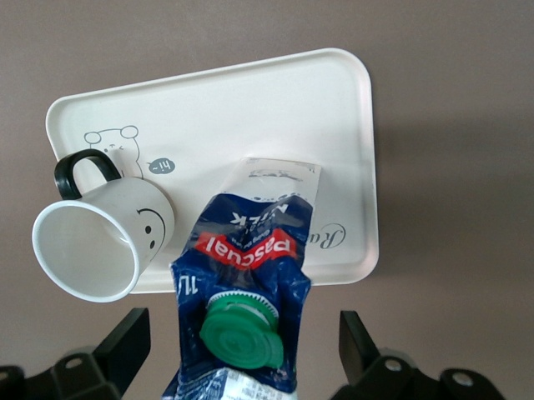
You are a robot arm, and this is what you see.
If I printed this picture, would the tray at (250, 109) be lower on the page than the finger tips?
no

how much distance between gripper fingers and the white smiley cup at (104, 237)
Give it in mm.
237

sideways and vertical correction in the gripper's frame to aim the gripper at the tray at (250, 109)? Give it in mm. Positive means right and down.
(-4, -126)

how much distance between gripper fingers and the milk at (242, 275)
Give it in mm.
37

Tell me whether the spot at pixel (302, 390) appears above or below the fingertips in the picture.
below

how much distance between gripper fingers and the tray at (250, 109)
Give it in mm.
188

